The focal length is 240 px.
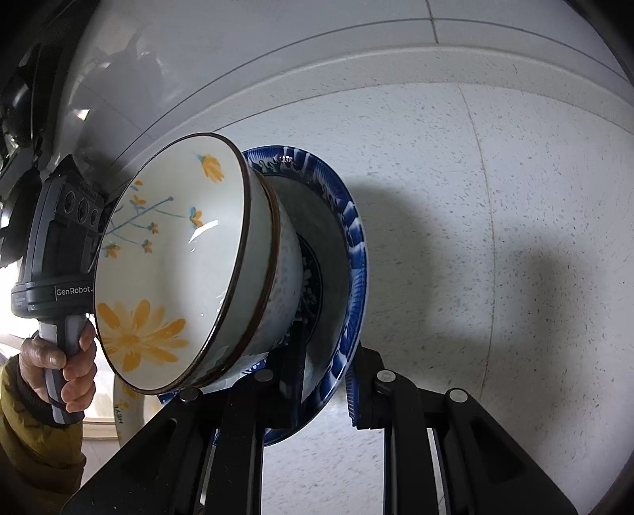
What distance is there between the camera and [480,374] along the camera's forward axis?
0.387 feet

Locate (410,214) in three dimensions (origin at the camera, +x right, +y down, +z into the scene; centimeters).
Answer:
(7.1, -4.0, 17.5)

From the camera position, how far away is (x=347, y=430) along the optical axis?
0.460 ft

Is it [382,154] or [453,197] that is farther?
[382,154]

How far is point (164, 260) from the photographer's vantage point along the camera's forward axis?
0.482 ft

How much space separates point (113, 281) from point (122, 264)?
1.3 centimetres

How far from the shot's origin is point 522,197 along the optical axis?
138mm

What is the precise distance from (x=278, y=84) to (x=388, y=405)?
0.378 metres

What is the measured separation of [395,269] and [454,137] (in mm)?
144

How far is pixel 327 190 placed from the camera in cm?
11.5

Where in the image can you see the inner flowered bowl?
(167,269)

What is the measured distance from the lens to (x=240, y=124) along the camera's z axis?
0.343m

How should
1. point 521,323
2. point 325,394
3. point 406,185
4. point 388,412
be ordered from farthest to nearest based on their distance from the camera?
point 406,185
point 521,323
point 325,394
point 388,412

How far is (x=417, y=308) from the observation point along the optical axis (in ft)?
0.496

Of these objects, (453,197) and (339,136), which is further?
(339,136)

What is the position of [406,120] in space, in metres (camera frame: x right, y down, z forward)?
(0.091, -0.151, 0.207)

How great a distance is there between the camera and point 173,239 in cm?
14.8

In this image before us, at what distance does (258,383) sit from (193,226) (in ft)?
0.389
